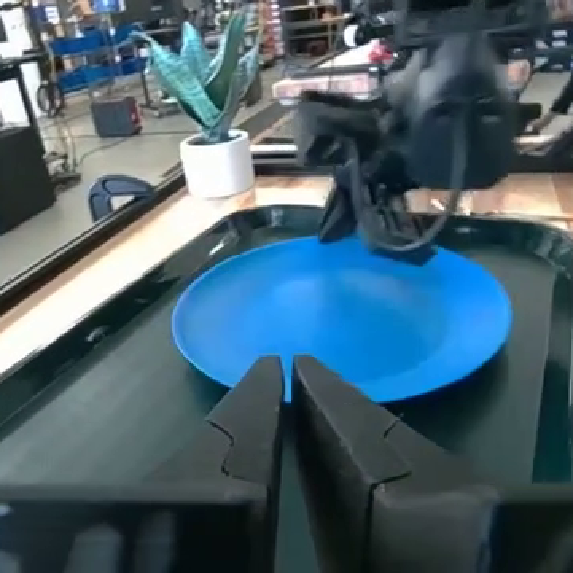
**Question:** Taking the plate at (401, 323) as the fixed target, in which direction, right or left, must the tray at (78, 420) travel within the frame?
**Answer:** right

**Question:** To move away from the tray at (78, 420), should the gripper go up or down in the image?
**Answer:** up

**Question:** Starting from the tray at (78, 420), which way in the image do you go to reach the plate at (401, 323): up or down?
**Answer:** up

